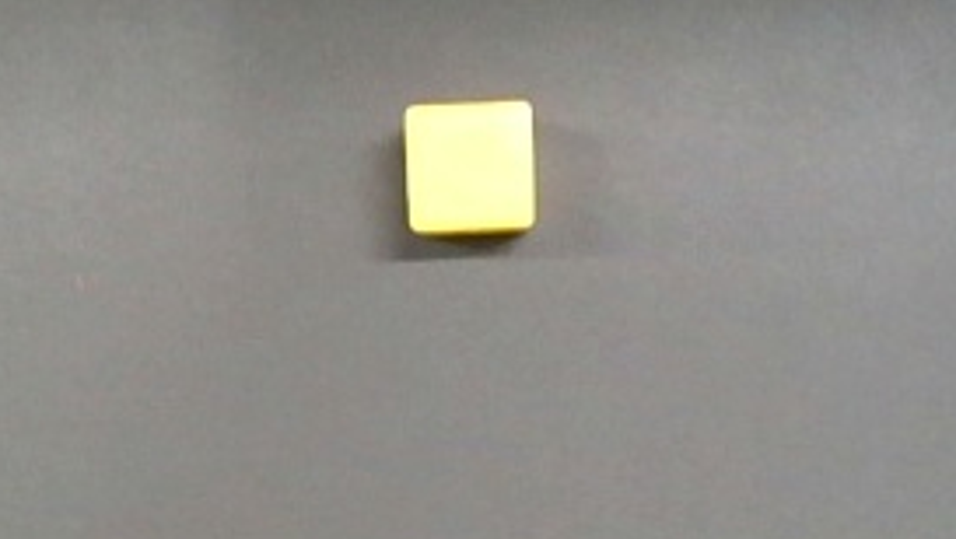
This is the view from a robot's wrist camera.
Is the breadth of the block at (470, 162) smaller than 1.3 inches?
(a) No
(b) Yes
a
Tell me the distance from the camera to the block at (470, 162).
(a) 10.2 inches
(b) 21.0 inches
b
